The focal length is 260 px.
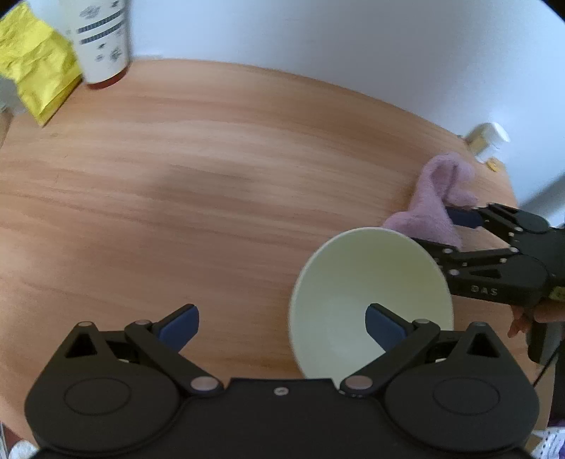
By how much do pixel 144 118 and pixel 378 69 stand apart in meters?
0.292

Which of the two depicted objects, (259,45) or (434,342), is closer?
(434,342)

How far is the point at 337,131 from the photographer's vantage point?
0.918 feet

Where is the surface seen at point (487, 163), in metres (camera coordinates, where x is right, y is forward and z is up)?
(0.352, 0.339, 0.128)

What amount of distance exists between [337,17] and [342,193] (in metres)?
0.212

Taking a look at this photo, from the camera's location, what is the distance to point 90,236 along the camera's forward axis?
180 millimetres

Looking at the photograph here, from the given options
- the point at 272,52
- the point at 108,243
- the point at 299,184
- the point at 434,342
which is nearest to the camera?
the point at 434,342

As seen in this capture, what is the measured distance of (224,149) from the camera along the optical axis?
23.7 centimetres

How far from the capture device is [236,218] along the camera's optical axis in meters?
0.215

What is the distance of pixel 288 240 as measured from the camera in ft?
0.715

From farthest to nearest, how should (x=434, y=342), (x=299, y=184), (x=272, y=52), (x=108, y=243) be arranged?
1. (x=272, y=52)
2. (x=299, y=184)
3. (x=108, y=243)
4. (x=434, y=342)

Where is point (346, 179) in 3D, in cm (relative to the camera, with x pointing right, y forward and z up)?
(6.4, 25.6, 6.0)

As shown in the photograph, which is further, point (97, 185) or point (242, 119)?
point (242, 119)

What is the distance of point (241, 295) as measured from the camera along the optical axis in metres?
0.193

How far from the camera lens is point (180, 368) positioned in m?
0.062

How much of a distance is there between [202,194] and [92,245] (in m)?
0.107

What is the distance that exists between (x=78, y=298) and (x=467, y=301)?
1.226 feet

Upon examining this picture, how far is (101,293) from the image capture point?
0.167 meters

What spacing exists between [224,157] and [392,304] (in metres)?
0.191

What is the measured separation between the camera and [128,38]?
23.2cm

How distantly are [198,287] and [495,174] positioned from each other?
0.490 metres

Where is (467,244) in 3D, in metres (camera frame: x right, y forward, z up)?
(0.226, 0.265, -0.007)

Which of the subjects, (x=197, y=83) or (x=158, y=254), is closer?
(x=158, y=254)
